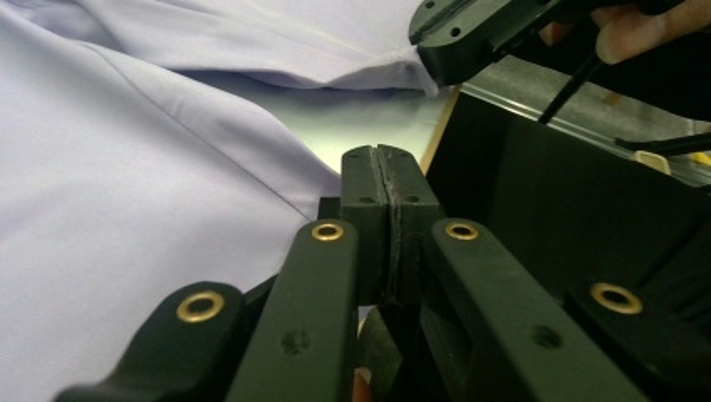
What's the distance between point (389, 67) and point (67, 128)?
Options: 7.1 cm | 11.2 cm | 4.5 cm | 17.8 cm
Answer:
11.2 cm
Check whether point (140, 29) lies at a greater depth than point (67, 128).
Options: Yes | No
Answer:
Yes
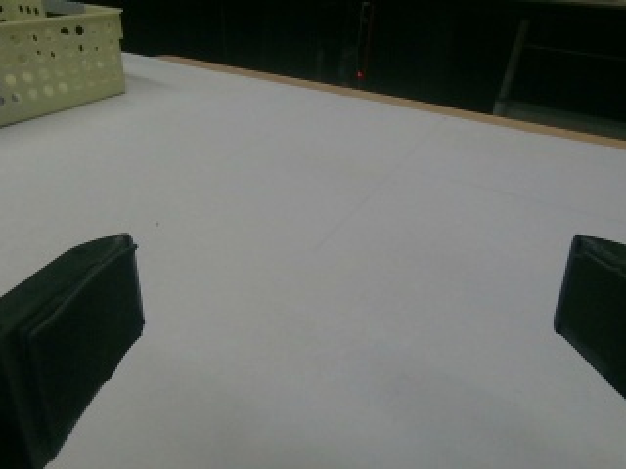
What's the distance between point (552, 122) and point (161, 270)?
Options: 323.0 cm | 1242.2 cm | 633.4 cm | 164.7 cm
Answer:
164.7 cm
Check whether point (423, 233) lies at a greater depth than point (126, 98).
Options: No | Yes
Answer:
No
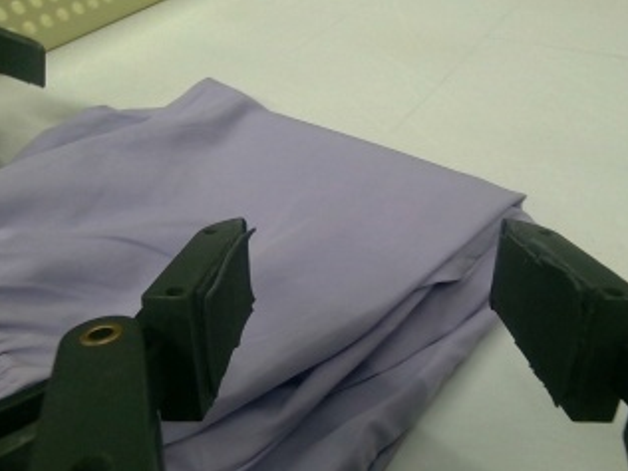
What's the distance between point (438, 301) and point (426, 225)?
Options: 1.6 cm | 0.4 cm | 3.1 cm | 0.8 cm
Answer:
3.1 cm
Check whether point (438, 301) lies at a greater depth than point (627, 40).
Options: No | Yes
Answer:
No
